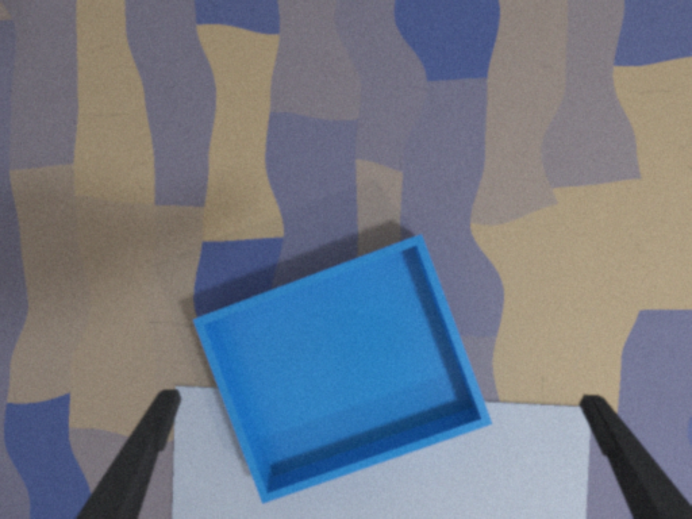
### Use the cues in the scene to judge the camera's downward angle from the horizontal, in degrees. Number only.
87

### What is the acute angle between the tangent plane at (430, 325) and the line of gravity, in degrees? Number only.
90

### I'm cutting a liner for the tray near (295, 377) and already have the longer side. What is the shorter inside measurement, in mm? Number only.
117

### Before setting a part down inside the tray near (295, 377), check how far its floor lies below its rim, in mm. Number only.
21

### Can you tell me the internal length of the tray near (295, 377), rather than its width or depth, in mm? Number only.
146

